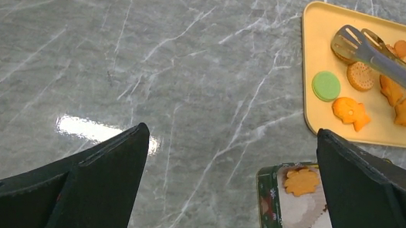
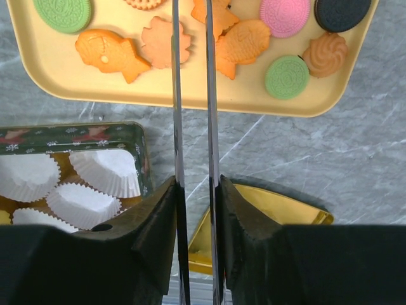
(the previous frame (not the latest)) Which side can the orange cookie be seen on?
right

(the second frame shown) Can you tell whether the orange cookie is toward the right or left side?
left

